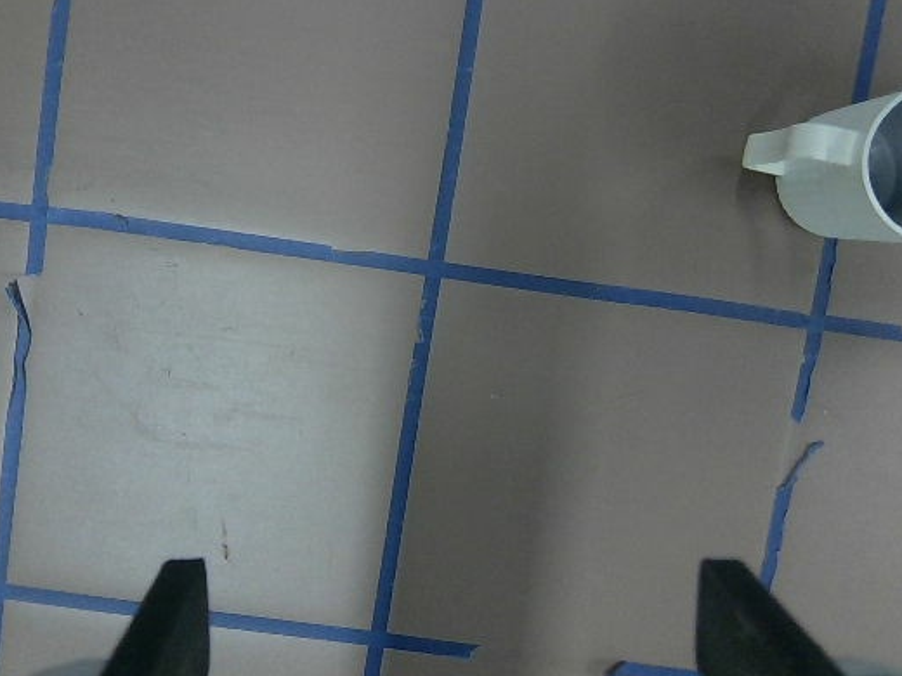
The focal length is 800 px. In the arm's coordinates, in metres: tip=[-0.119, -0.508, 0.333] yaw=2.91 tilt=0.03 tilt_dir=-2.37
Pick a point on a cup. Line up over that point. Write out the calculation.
Cup: pixel (852, 167)
Going straight down, the gripper lands at: (395, 343)
Gap right in the picture ≈ 0.226 m
Gap up in the picture ≈ 0.099 m
Picture right, in the arm's axes = (cos(yaw), sin(yaw)) = (cos(2.91), sin(2.91)) = (-0.973, 0.230)
Picture up, in the arm's axes = (-sin(yaw), cos(yaw)) = (-0.230, -0.973)
Move = gap right × picture right + gap up × picture up = 0.226 × (-0.973, 0.230) + 0.099 × (-0.230, -0.973) = (-0.243, -0.044) m
New position = tip + move = (-0.119, -0.508) + (-0.243, -0.044) = (-0.362, -0.552) m
Distance to move = √((-0.243)² + (-0.044)²) = 0.247 m
Lined up already (within 0.02 m)? 0.247 ≥ 0.02, so no
